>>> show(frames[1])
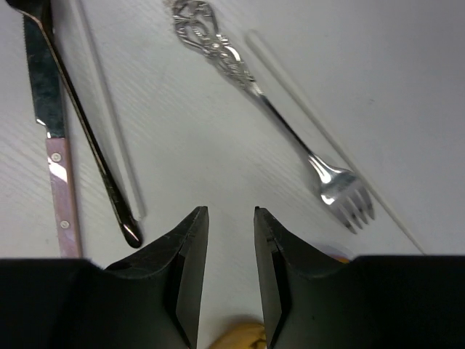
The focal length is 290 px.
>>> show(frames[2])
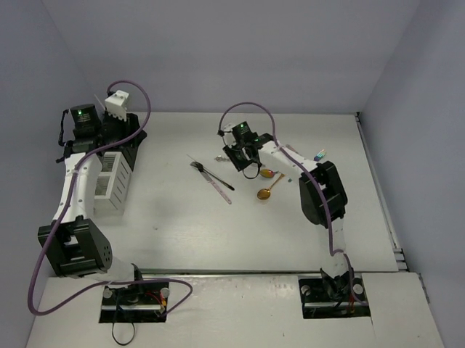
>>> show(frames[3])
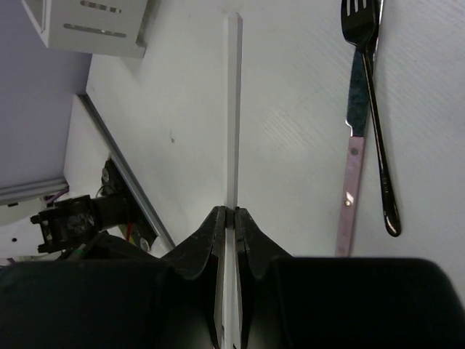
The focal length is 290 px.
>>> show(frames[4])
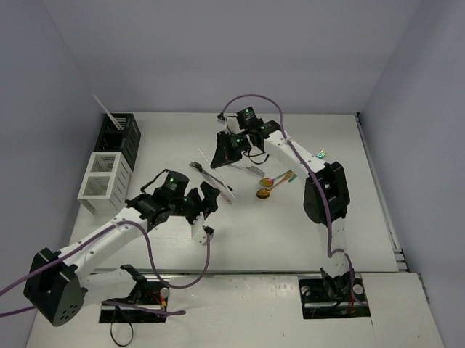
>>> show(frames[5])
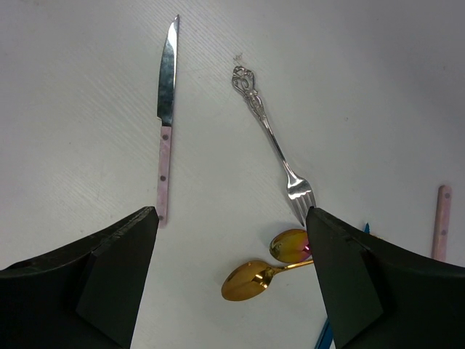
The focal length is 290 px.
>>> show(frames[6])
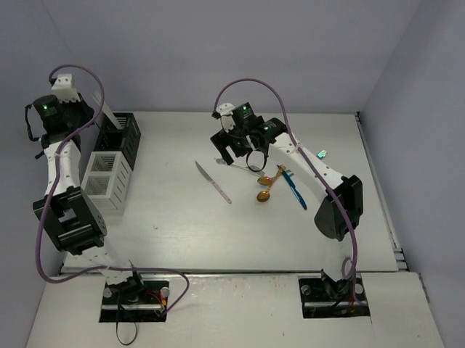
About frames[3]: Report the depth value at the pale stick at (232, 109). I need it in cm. ~12.8 centimeters
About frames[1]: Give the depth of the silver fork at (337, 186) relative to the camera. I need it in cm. ~20.6 centimeters
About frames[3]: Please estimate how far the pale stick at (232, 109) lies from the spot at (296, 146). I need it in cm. ~16.6 centimeters
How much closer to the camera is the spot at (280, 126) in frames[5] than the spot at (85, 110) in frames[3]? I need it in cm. 27.7 centimeters
